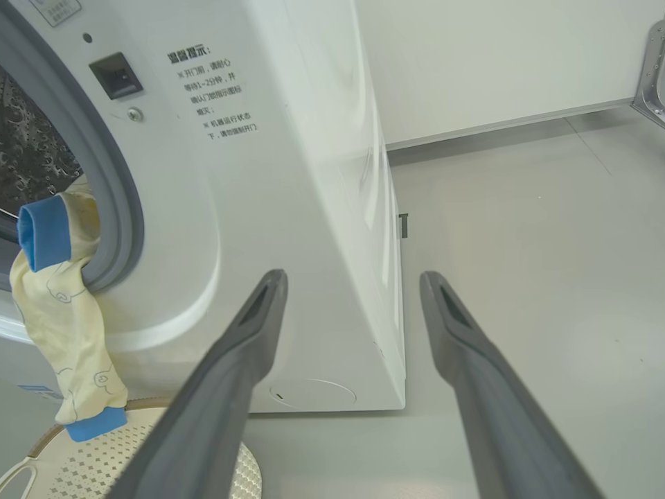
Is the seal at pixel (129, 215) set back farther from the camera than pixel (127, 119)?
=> yep
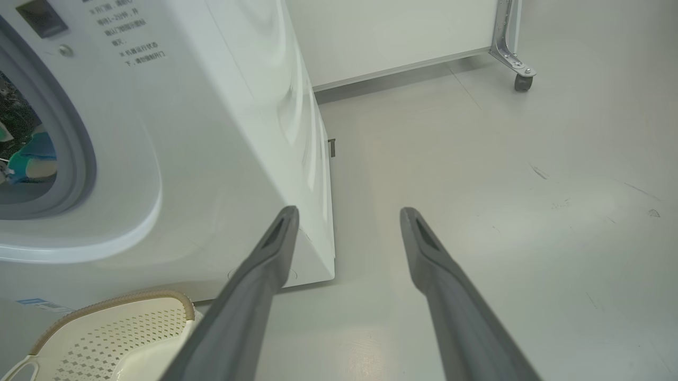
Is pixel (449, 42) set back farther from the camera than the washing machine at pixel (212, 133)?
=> yep
